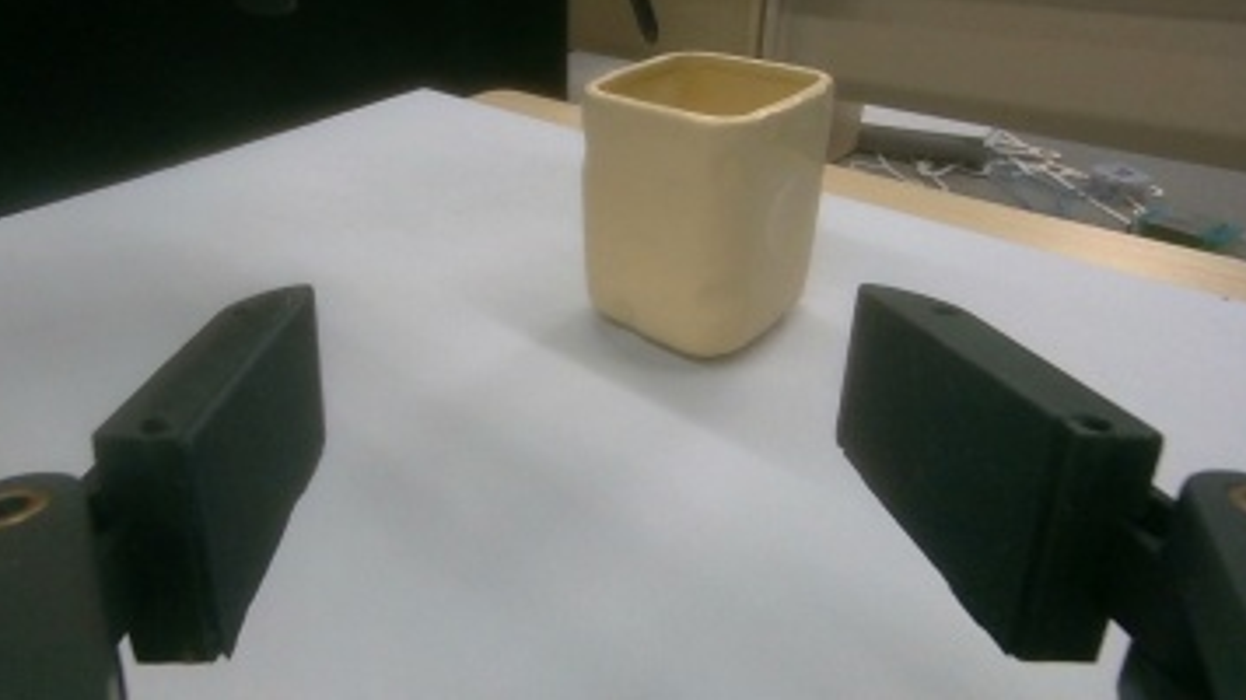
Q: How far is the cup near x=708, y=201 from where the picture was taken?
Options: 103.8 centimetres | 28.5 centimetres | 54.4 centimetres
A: 28.5 centimetres
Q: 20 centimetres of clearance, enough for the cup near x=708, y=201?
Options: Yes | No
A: Yes
